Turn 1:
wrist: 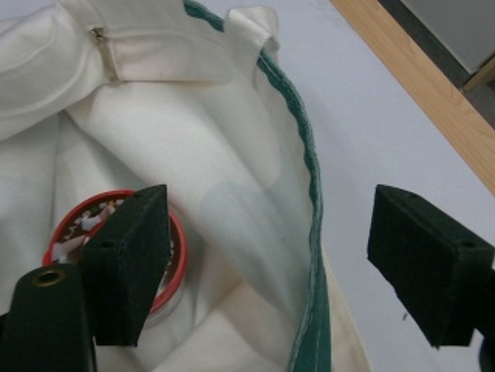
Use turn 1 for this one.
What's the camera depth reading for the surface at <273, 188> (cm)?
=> 19.0
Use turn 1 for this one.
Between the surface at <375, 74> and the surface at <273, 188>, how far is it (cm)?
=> 23.5
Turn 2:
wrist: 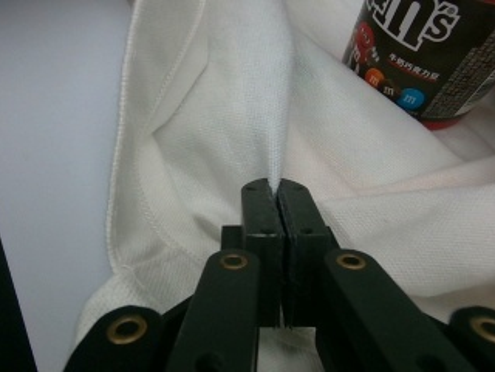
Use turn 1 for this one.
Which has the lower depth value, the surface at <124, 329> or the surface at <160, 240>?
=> surface at <124, 329>
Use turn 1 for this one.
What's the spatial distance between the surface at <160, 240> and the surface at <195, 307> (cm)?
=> 13.9
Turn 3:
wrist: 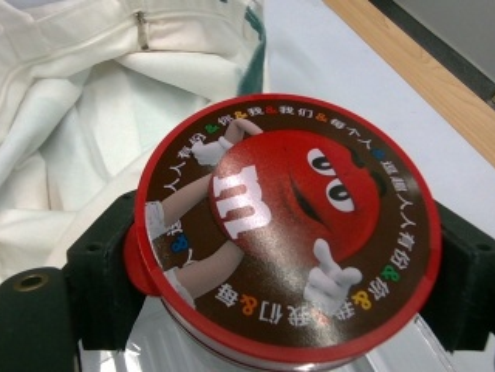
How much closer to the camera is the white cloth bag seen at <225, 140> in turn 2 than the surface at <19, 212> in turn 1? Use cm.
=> 8.8
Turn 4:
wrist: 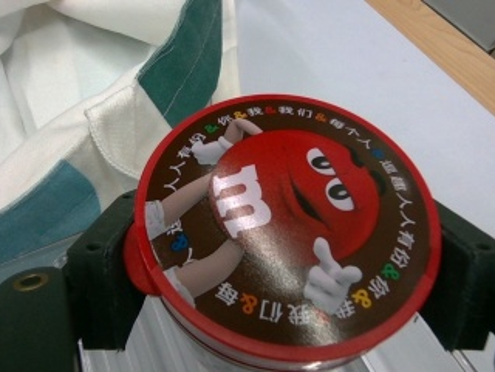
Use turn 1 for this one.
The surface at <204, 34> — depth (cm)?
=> 19.9
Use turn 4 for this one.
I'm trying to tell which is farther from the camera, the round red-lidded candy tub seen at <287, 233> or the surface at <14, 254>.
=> surface at <14, 254>
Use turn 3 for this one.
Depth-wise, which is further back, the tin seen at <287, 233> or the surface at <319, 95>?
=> surface at <319, 95>
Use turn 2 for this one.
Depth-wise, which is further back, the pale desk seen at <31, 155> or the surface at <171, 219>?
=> pale desk seen at <31, 155>
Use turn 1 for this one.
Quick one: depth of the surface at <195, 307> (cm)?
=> 21.6
